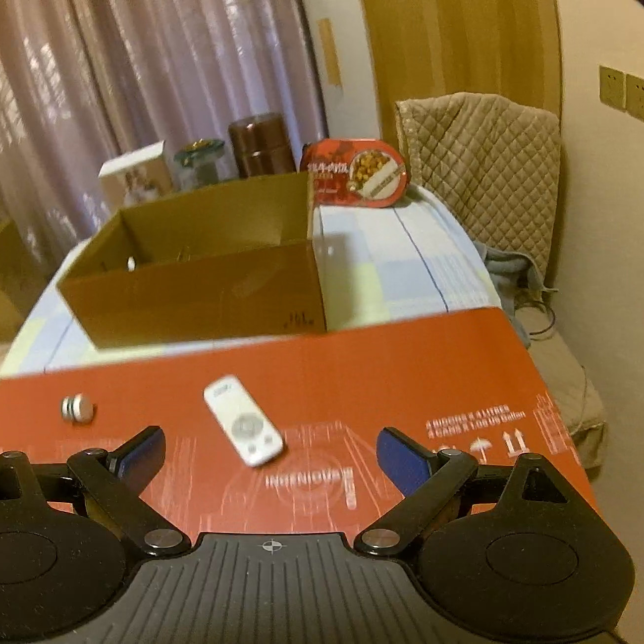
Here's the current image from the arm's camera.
Operator: Does the brown box at [224, 260] need a smaller clear spot on the shelf than the white remote before the robot sets it down? Answer in JSON.
Robot: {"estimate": "no"}
Operator: If this photo were mirrored side-to-side, on which side of centre would the brown box at [224, 260] be: right or left? Answer in JSON.
Robot: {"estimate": "right"}
Operator: Bucketing x into two bins where bin 0 is the left half, which does the part of the brown box at [224, 260] fall in, column 1 or column 0? Answer in JSON.
Robot: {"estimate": "column 0"}
Operator: If a lid made to fit the white remote were put over the brown box at [224, 260], would it be too small? Answer in JSON.
Robot: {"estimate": "yes"}
